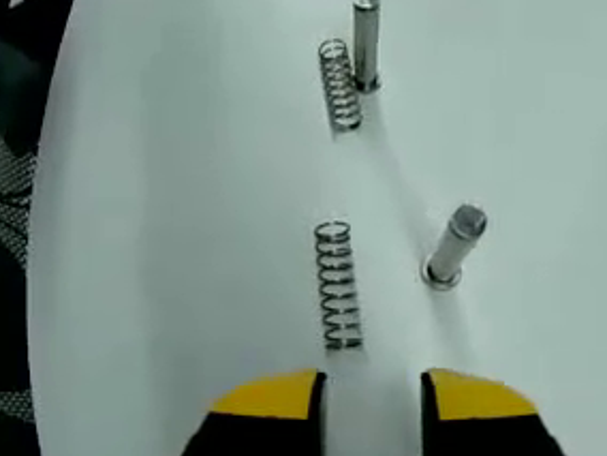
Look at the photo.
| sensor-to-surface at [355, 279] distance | 18.8 cm. |
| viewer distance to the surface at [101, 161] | 22.6 cm. |
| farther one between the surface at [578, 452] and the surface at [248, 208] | The surface at [248, 208]. |
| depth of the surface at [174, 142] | 22.5 cm. |
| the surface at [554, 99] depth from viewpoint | 20.9 cm. |
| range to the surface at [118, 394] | 18.0 cm. |
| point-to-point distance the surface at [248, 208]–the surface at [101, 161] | 9.1 cm. |
